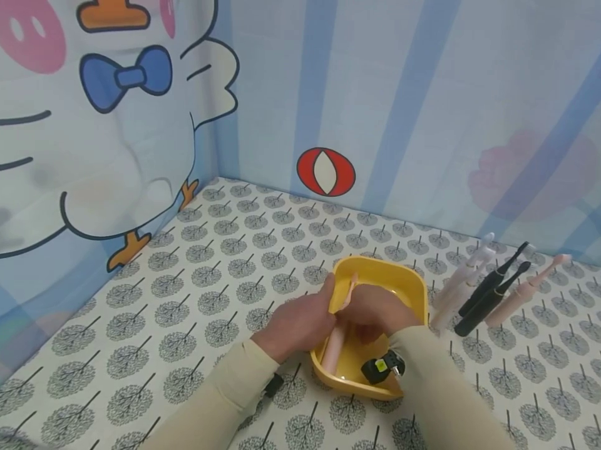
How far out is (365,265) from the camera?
1.852 feet

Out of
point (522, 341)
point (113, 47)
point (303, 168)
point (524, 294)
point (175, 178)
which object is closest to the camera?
point (113, 47)

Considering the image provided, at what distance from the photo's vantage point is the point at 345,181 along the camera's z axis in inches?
29.54

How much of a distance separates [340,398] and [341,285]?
0.207m

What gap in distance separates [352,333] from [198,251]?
0.330 meters

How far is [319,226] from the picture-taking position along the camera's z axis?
721 millimetres

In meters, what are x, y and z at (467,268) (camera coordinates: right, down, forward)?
(0.266, 0.078, 0.492)

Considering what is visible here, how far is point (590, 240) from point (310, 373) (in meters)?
0.693

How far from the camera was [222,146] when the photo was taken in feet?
2.557

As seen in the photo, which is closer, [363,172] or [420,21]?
[420,21]

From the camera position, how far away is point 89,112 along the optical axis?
42.6cm

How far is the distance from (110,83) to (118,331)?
1.243 feet

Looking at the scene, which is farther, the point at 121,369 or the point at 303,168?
the point at 303,168

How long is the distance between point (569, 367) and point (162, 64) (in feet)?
2.775

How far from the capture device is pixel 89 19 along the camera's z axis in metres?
0.396

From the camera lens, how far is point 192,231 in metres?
0.675

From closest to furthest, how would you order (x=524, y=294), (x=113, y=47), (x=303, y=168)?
1. (x=113, y=47)
2. (x=524, y=294)
3. (x=303, y=168)

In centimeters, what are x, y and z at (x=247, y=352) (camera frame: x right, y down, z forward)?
(-6.1, 16.6, 38.9)

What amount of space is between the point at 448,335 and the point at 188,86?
686mm

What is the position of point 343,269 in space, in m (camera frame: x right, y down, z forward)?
(0.075, 0.086, 0.554)

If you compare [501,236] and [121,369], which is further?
[501,236]

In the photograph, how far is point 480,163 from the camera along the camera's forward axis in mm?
631

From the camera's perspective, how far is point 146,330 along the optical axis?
1.665 ft
